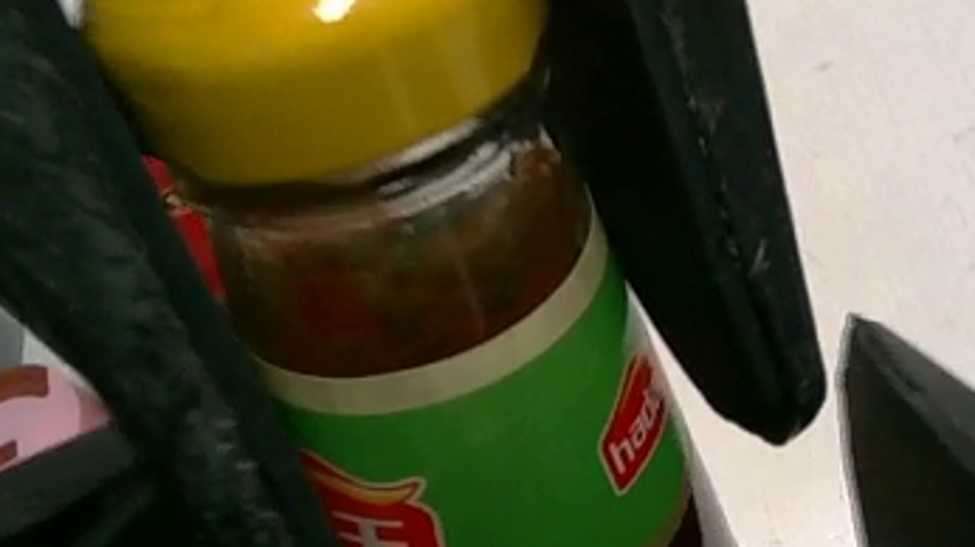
Measured from the fingertips, the yellow-capped bottle is 84 millimetres away.
